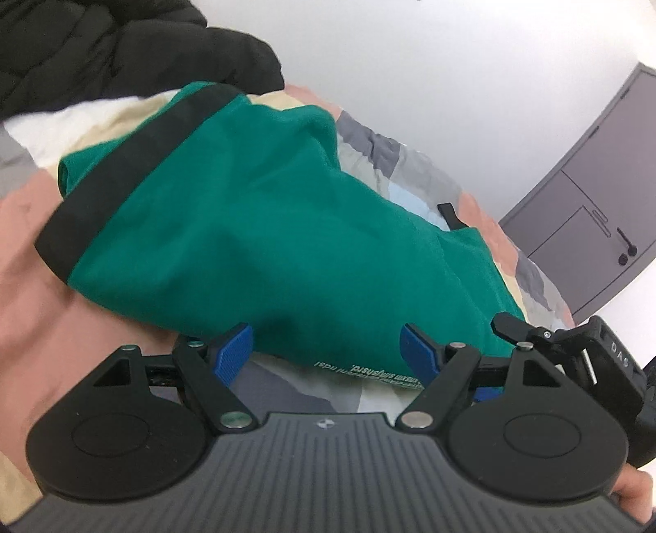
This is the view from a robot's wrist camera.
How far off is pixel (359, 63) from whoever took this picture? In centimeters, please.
approximately 141 cm
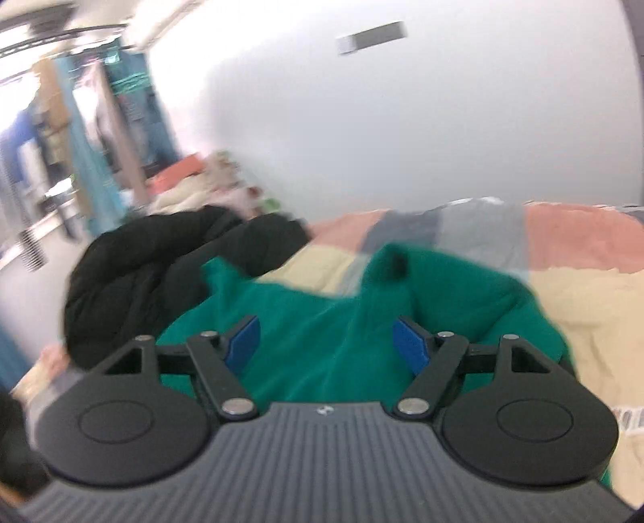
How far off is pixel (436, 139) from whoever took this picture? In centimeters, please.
approximately 142 cm
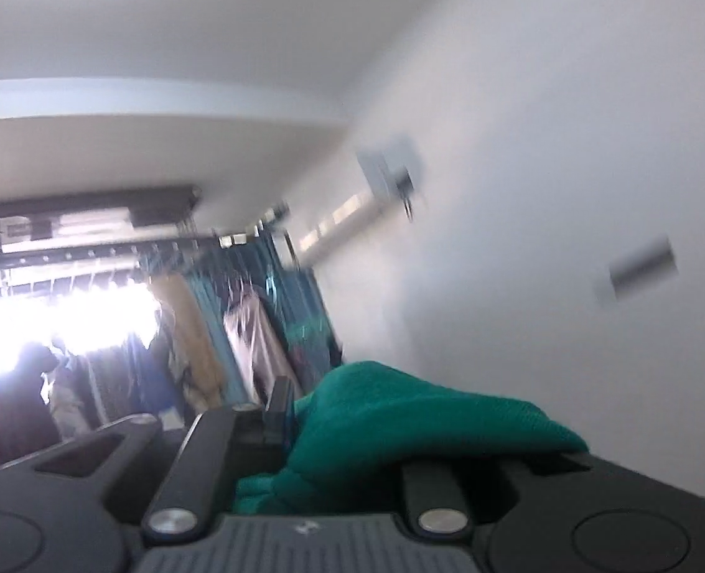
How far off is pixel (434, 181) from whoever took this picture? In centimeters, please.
approximately 205 cm
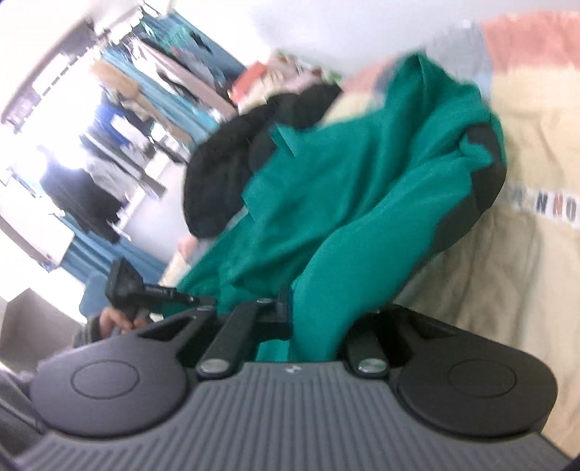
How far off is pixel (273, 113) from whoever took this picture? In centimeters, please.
approximately 93 cm
